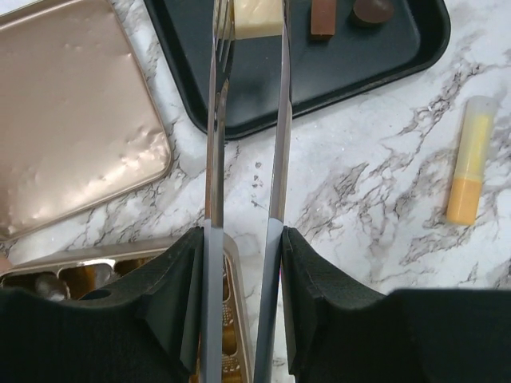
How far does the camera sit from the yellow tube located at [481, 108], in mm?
~279 mm
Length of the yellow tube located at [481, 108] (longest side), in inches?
~4.6 in
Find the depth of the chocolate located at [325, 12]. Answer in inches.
~10.8 in
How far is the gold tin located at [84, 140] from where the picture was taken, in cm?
~28.3 cm
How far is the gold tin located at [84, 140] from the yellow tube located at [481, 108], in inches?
~14.2 in
